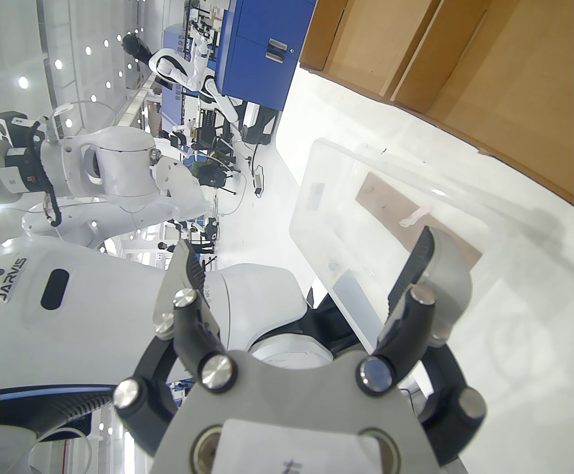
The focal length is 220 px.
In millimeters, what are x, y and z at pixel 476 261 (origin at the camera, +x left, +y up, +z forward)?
(-209, -43, 243)

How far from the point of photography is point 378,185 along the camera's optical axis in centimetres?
36.8

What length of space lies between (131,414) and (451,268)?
11.7 centimetres

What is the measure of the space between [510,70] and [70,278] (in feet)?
2.061

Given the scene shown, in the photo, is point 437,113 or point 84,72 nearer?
point 437,113

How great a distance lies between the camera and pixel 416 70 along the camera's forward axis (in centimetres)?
24.8

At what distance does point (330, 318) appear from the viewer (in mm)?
850

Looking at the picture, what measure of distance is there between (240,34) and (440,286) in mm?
1397

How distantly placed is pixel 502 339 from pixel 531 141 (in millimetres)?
205

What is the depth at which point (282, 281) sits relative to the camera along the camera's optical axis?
21.63 inches

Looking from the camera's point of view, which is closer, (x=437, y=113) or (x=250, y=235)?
(x=437, y=113)

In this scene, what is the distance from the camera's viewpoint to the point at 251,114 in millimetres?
1965

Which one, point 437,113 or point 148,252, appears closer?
point 437,113

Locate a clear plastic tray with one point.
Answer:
(314, 179)

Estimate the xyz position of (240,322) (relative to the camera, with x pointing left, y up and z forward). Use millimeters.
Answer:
(107, -196, 423)

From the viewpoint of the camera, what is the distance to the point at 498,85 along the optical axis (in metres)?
0.222

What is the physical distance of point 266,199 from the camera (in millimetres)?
2366

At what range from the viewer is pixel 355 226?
0.409m
